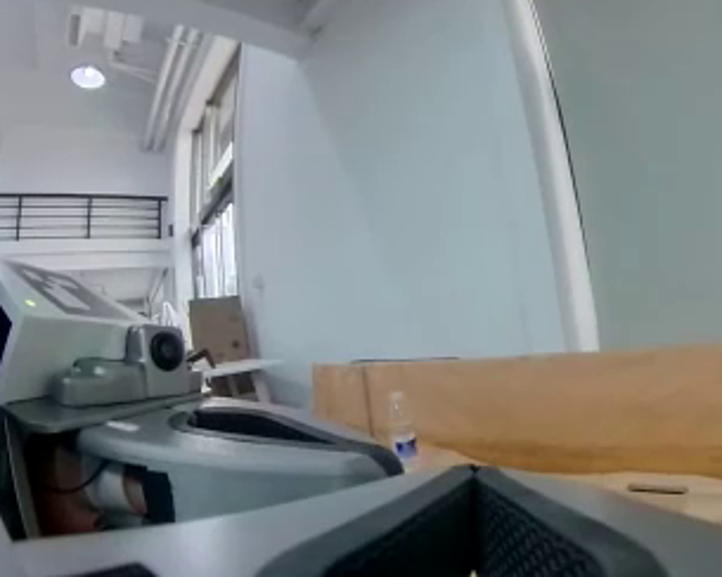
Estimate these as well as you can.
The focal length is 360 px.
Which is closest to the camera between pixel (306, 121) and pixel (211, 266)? Pixel (306, 121)
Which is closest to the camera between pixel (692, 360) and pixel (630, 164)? Pixel (692, 360)
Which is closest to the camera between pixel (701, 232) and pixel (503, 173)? Pixel (701, 232)
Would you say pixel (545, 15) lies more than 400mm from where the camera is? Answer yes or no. Yes
